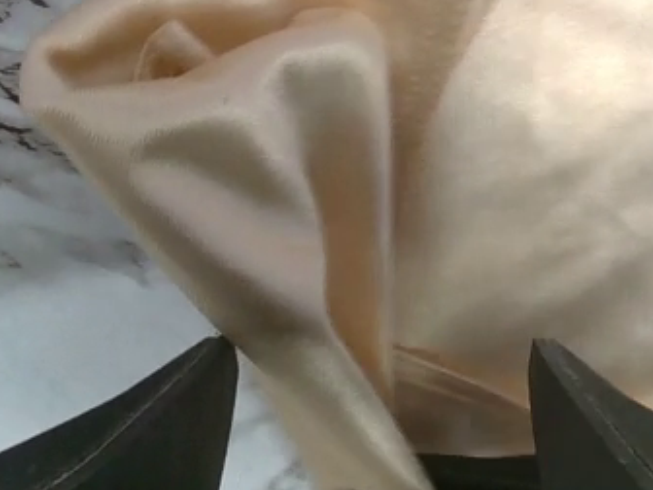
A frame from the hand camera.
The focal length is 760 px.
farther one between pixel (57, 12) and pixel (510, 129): pixel (510, 129)
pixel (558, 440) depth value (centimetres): 11.8
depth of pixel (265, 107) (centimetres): 14.5
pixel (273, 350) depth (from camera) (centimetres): 16.4
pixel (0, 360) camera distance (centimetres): 16.9
